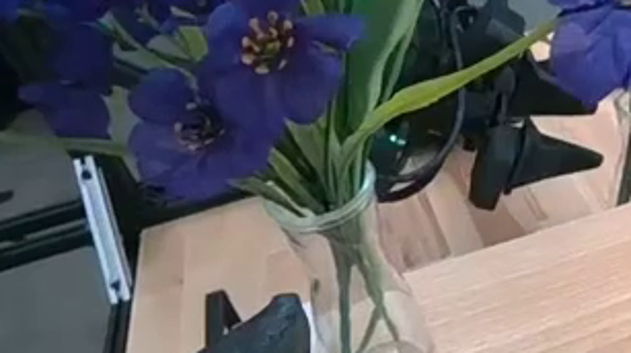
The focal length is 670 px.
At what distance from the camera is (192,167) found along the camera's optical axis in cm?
16.2

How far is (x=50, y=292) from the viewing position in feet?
7.269

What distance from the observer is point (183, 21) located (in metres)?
0.151

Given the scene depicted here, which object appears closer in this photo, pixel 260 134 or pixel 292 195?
pixel 260 134

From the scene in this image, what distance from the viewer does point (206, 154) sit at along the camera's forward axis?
0.527 ft

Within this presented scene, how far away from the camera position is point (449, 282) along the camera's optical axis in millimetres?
399

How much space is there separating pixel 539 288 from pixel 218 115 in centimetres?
27.5

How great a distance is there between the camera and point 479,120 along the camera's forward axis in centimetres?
50.1

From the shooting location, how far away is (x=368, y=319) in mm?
301

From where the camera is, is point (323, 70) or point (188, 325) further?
point (188, 325)

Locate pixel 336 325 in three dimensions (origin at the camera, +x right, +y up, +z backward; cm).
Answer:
(1.0, -6.8, -30.5)

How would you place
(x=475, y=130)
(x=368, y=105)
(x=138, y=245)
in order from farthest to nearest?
(x=138, y=245) > (x=475, y=130) > (x=368, y=105)

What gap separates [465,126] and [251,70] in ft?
1.277

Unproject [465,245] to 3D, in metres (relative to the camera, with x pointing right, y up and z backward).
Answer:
(0.143, -0.066, -0.623)

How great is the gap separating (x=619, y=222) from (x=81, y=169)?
548 mm

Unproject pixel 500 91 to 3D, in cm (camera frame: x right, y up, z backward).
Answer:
(14.6, 6.7, -51.4)

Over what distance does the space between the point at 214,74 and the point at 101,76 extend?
0.173 feet

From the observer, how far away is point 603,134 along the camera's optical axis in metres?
0.688

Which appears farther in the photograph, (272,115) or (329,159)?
(329,159)

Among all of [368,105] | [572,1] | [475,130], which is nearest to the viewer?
[572,1]

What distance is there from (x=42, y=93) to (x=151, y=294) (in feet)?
1.790

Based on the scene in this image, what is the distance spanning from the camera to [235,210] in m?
0.772

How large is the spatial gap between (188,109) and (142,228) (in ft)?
2.152
